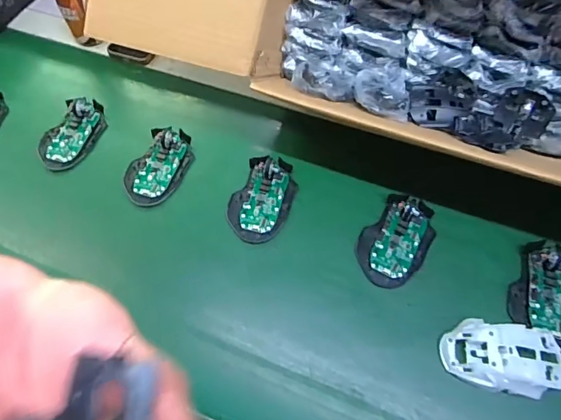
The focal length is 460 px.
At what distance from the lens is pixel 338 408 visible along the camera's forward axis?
474 millimetres

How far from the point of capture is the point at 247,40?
0.467 metres

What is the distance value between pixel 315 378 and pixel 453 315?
167 mm

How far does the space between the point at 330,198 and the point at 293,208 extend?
0.050 m

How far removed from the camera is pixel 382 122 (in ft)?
1.592

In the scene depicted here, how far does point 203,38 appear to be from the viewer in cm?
47.3

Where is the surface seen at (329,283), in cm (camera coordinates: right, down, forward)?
(5.6, 8.4, 53.9)

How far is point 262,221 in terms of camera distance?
22.01 inches

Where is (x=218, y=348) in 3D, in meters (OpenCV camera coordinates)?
(-0.067, 0.146, 0.499)

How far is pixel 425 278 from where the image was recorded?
533 millimetres

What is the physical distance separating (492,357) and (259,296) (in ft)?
0.798

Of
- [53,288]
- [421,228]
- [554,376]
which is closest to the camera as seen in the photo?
[53,288]

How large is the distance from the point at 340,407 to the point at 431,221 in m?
0.235

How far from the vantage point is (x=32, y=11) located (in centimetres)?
74.7

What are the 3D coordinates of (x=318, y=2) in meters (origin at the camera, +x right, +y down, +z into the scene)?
(0.045, -0.245, 0.522)

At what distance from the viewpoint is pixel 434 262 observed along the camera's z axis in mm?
540

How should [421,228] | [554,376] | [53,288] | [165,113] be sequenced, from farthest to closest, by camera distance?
[165,113]
[421,228]
[554,376]
[53,288]

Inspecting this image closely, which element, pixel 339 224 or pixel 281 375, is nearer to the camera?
pixel 281 375

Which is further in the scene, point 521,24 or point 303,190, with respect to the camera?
point 303,190

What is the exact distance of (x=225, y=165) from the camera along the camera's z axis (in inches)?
23.69

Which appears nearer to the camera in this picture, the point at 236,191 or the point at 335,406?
the point at 335,406

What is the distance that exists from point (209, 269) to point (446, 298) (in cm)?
26.9

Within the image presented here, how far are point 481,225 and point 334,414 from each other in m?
0.276
